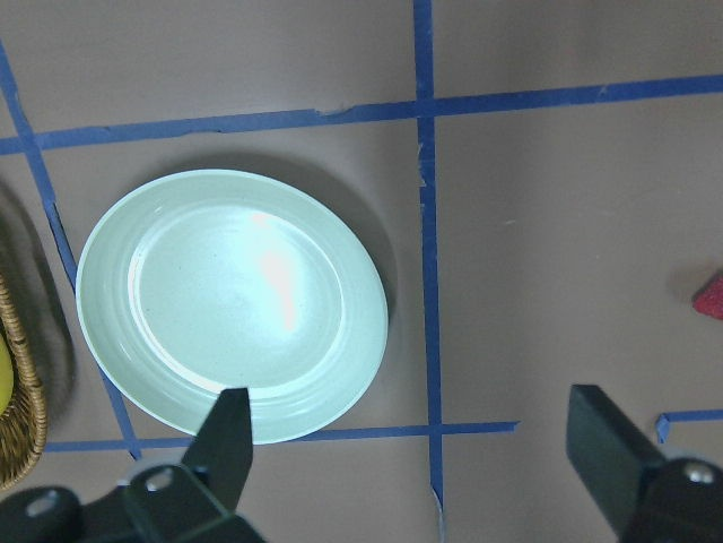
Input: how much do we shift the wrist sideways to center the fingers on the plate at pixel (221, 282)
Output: left by 112mm
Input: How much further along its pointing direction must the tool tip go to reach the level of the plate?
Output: 185mm
